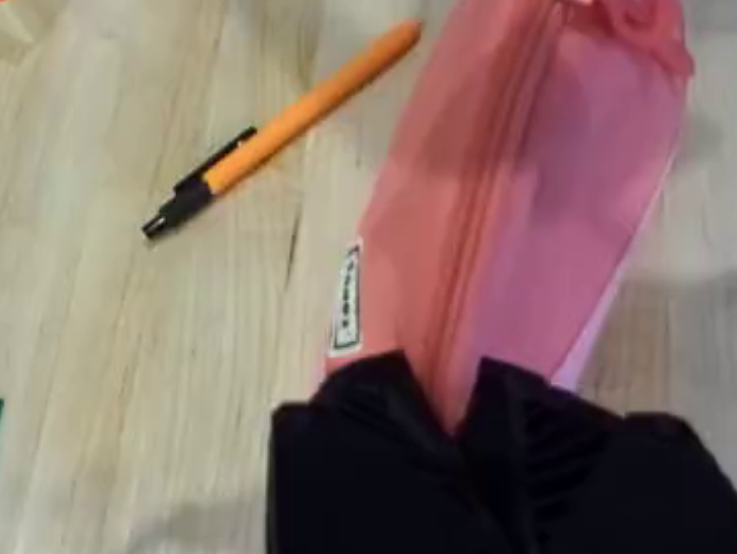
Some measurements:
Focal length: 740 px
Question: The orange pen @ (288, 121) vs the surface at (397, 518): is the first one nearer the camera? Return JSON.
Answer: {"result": false}

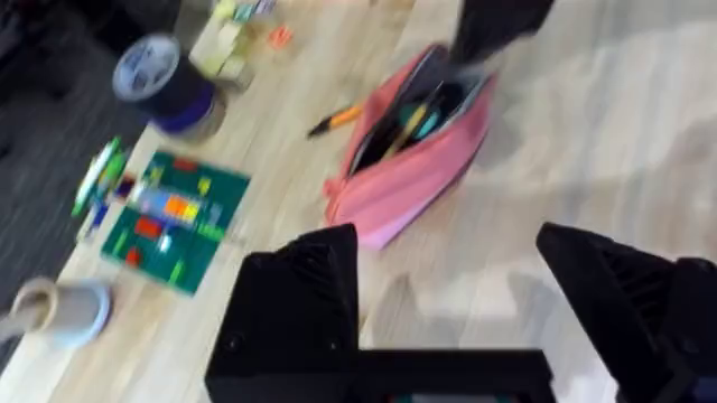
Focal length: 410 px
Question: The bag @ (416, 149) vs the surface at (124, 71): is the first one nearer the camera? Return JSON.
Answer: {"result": true}

